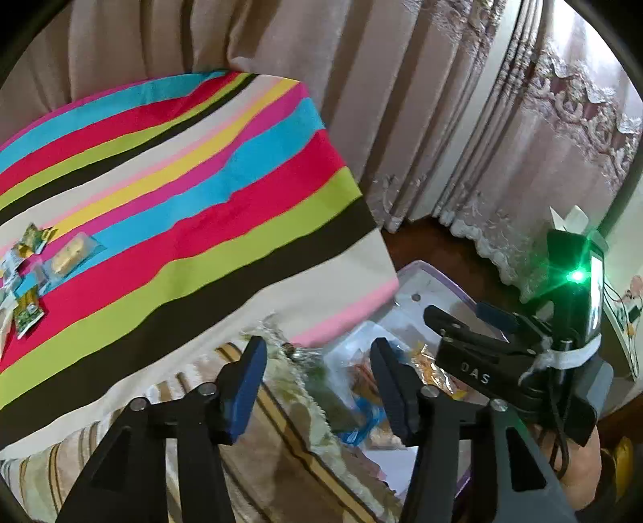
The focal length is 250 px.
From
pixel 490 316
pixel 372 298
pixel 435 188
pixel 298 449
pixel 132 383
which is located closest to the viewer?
pixel 298 449

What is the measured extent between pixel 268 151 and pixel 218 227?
138mm

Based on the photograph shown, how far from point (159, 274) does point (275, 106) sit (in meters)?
0.305

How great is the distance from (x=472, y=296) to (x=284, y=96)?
132.5cm

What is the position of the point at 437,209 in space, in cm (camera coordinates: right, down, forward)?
(77.1, -44.1, 145.8)

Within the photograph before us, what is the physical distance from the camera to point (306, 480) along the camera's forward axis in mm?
101

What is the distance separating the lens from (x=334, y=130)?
624mm

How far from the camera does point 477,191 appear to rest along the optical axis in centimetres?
118.9

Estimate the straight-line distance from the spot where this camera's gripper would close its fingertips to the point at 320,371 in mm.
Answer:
88

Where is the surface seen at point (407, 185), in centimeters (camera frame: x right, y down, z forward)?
(39.5, -40.6, 101.0)

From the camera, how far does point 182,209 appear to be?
28.9 cm

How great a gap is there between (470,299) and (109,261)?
0.500 m

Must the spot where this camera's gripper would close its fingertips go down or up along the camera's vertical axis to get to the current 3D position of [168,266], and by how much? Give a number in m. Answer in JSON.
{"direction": "up", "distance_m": 0.045}

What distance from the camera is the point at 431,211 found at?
1476 mm

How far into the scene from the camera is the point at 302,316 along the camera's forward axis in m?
0.230

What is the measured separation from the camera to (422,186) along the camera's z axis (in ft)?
3.875

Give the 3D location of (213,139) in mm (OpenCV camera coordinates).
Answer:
(-182, -236, 354)

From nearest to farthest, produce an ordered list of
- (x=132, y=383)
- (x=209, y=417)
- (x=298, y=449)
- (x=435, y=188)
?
1. (x=209, y=417)
2. (x=298, y=449)
3. (x=132, y=383)
4. (x=435, y=188)

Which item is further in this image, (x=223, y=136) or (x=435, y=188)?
(x=435, y=188)

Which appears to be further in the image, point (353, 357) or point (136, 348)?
point (353, 357)

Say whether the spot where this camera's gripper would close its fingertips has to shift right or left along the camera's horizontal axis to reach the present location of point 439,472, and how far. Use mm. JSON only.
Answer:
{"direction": "right", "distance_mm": 29}

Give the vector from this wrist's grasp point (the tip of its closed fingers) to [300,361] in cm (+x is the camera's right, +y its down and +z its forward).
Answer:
(-1.5, 3.6, 7.0)

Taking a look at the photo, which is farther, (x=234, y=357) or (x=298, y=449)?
(x=234, y=357)

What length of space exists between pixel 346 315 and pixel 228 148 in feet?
1.019

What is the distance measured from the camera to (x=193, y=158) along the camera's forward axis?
13.49 inches

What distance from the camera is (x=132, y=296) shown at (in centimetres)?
20.1

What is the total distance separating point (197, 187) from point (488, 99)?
4.927 ft
